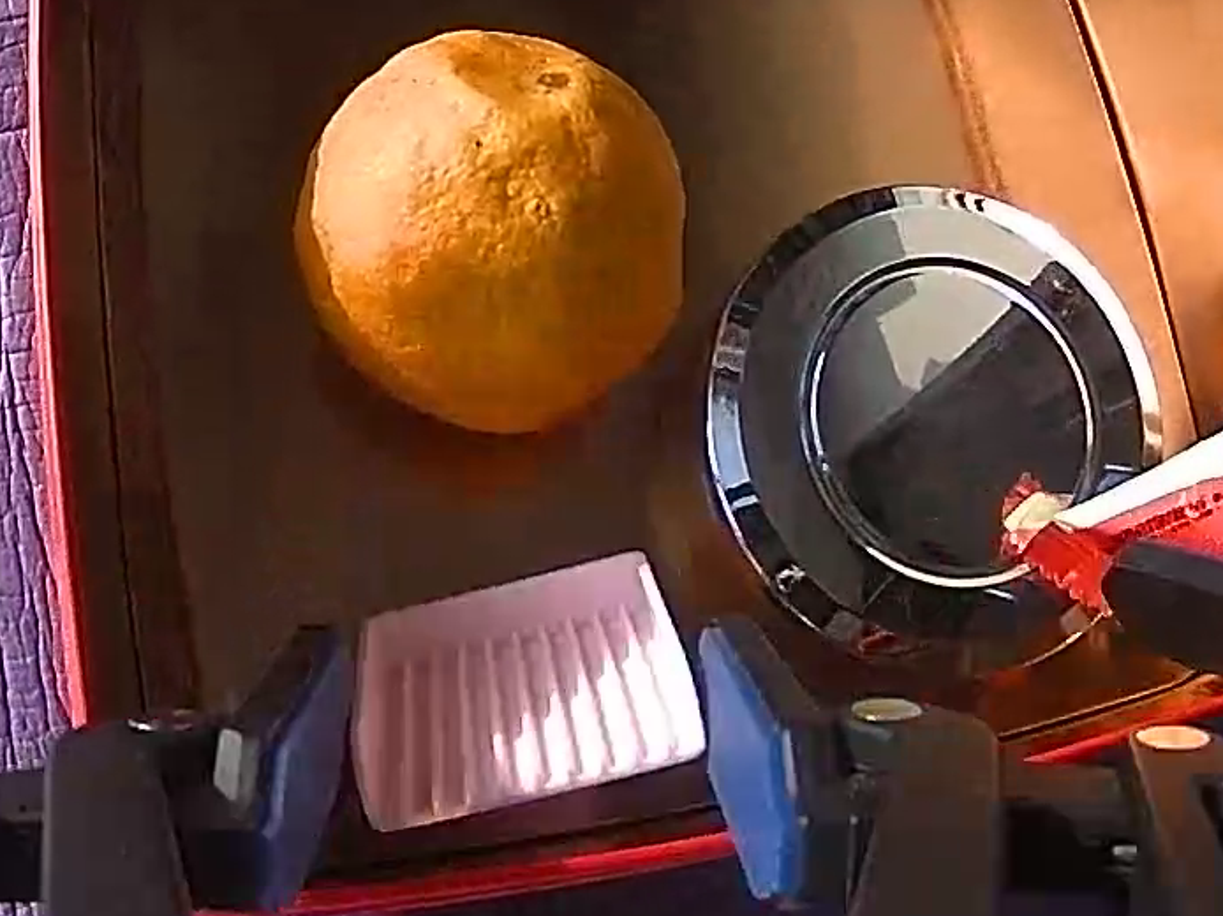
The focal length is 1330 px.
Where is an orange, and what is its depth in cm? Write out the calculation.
Pixel: (494, 196)
Opposite edges: (409, 404), (583, 56)
Size in pixels = √((583 − 409)² + (404 − 56)²) = 389 px
True size ≈ 5.3 cm
Distance from the camera = focal length × true size ÷ size in pixels = 1330 × 5.3 ÷ 389 = 18.1 cm
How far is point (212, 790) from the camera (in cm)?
9.8
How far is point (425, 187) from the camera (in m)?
0.170
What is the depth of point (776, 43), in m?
0.244
